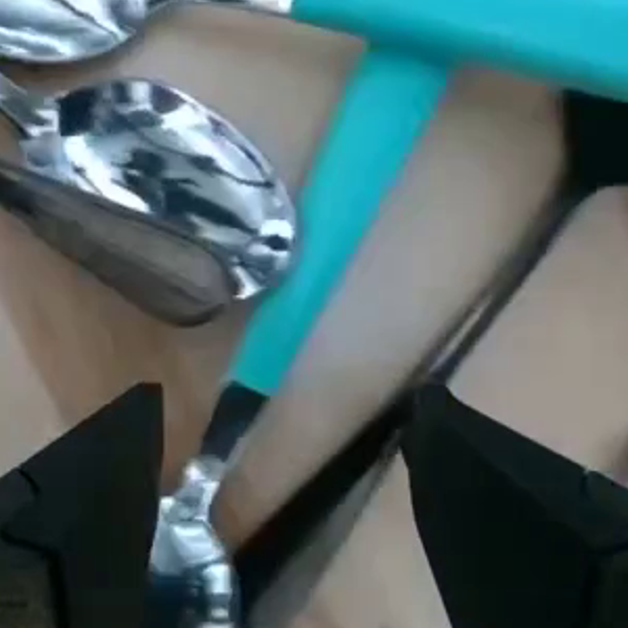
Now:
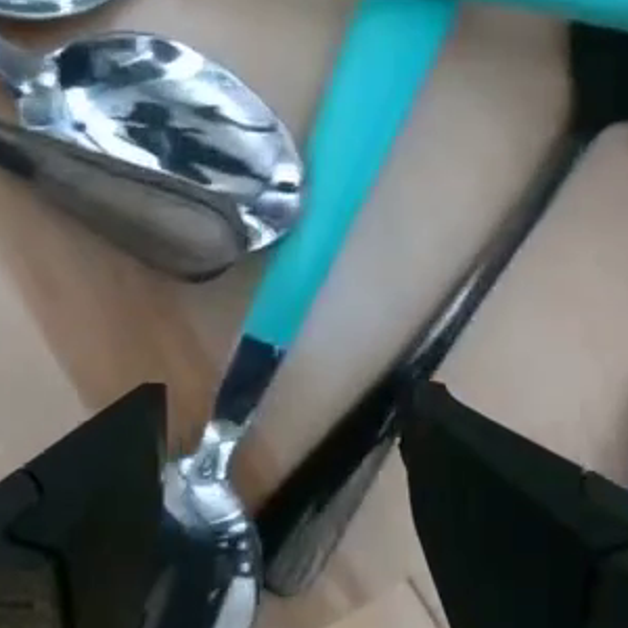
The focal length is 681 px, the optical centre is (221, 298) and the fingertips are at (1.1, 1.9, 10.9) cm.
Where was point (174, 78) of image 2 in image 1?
[173, 127]
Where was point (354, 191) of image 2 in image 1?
[344, 245]
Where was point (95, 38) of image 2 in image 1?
[98, 85]
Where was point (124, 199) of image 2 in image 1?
[120, 240]
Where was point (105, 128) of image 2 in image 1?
[103, 174]
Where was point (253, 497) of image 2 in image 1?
[233, 538]
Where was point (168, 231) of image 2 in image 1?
[162, 272]
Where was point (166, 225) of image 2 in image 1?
[160, 266]
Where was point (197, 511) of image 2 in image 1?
[175, 551]
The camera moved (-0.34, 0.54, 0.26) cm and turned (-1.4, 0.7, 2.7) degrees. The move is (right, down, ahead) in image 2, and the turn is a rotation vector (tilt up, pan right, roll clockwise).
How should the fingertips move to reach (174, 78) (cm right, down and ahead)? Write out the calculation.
Same point in image 1: (173, 127)
Lens distortion: small
With the camera's turn undone = (173, 127) rotated by (1.4, -0.7, -2.7) degrees = (156, 112)
Disparity in y = 112 − 78 = 34 px
Pixels from centre = 112 − 298 = -186 px
Depth = (focal length × move down − pixels from centre × move ahead) / disparity = (681 × 0.54 − (-186) × 0.26) / 34 = (367.74 − (-48.36)) / 34 = 416.1 / 34 = 12.2 cm
Right of the camera = (x − centre x) × depth / focal length = (174 − 221) × 12.2 / 681 = -0.8 cm
Down from the camera = (y − centre y) × depth / focal length = (78 − 298) × 12.2 / 681 = -3.9 cm
From the fingertips = (right, down, depth) − fingertips = (-0.8, -3.9, 12.2) − (1.1, 1.9, 10.9) = (-1.9, -5.8, 1.3) cm
Between the fingers? no
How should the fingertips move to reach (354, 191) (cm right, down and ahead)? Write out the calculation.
Same point in image 1: (344, 245)
Lens distortion: small
With the camera's turn undone = (344, 245) rotated by (1.4, -0.7, -2.7) degrees = (333, 223)
Disparity in y = 223 − 191 = 32 px
Pixels from centre = 223 − 298 = -75 px
Depth = (focal length × move down − pixels from centre × move ahead) / disparity = (681 × 0.54 − (-75) × 0.26) / 32 = (367.74 − (-19.5)) / 32 = 387.24 / 32 = 12.1 cm
Right of the camera = (x − centre x) × depth / focal length = (354 − 221) × 12.1 / 681 = 2.4 cm
Down from the camera = (y − centre y) × depth / focal length = (191 − 298) × 12.1 / 681 = -1.9 cm
From the fingertips = (right, down, depth) − fingertips = (2.4, -1.9, 12.1) − (1.1, 1.9, 10.9) = (1.3, -3.8, 1.2) cm
Between the fingers? no
